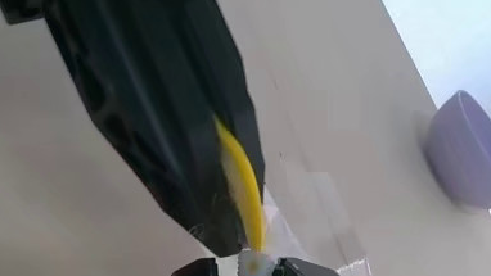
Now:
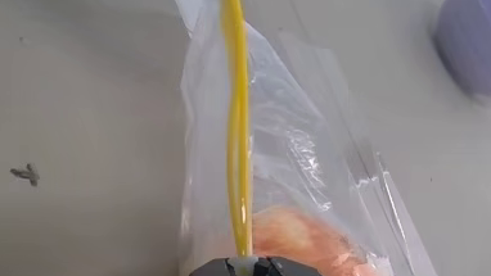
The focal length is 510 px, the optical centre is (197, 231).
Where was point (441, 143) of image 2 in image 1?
[431, 258]
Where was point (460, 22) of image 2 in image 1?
[449, 138]
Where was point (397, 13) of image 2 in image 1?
[390, 127]
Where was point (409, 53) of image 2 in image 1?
[400, 167]
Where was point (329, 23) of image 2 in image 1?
[326, 145]
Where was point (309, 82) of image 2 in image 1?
[306, 209]
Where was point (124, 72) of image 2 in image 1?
[130, 221]
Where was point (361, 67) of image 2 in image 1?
[356, 187]
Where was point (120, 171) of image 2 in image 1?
out of view
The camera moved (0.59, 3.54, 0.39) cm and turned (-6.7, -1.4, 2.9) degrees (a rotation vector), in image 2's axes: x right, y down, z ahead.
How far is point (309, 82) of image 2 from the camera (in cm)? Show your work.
Match in image 1: (306, 209)
Lens distortion: small
Without the rotation = (306, 209) rotated by (6.7, 1.4, -2.9) degrees = (318, 142)
Shift in y = 142 - 82 = 60 px
Pixels from centre = 142 - 231 = -89 px
Depth = (focal length * move down - pixels from centre * move ahead) / shift = (510 * 3.54 - (-89) * 0.39) / 60 = (1805.4 - (-34.71)) / 60 = 1840.11 / 60 = 30.7 cm
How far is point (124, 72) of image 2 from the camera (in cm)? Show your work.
Match in image 1: (130, 221)
Lens distortion: small
Without the rotation = (130, 221) rotated by (6.7, 1.4, -2.9) degrees = (140, 164)
Shift in y = 164 - 72 = 92 px
Pixels from centre = 164 - 231 = -67 px
Depth = (focal length * move down - pixels from centre * move ahead) / shift = (510 * 3.54 - (-67) * 0.39) / 92 = (1805.4 - (-26.13)) / 92 = 1831.53 / 92 = 19.9 cm
